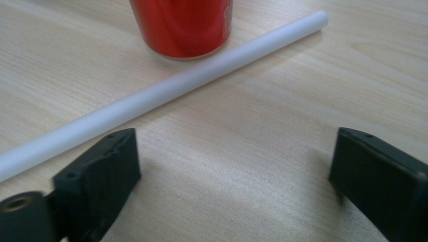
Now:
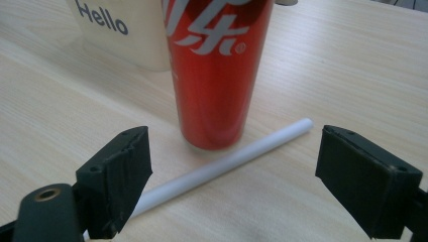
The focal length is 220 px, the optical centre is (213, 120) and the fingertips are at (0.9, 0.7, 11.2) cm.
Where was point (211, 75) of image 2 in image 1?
out of view
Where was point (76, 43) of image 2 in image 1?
out of view
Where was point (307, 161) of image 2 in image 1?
[320, 67]
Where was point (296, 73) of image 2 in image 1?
out of view
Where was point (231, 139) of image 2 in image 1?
[212, 43]
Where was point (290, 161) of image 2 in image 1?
[296, 68]
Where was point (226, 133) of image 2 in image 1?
[203, 35]
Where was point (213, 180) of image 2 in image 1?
[188, 96]
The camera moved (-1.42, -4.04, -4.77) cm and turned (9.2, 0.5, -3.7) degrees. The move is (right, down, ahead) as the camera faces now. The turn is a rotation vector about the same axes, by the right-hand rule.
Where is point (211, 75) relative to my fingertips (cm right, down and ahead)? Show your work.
Same point in image 1: out of view, so can't triangulate
Depth by eye ≈ 11.7 cm
Right of the camera = (x - centre x) * depth / focal length = (211 - 213) * 11.7 / 220 = -0.1 cm
Down from the camera = (y - centre y) * depth / focal length = (75 - 120) * 11.7 / 220 = -2.4 cm
Offset = (right, down, depth) - fingertips = (-0.1, -2.4, 11.7) - (0.9, 0.7, 11.2) = (-1.0, -3.1, 0.5) cm
Between the fingers? no
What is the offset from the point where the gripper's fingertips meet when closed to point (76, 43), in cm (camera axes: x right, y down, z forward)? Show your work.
Same point in image 1: out of view, so can't triangulate
Depth by eye ≈ 26.8 cm
Right of the camera ≈ -16.9 cm
Down from the camera ≈ -9.5 cm
Offset = (right, down, depth) - fingertips = (-16.9, -9.5, 26.8) - (0.9, 0.7, 11.2) = (-17.8, -10.2, 15.6) cm
Between the fingers? no
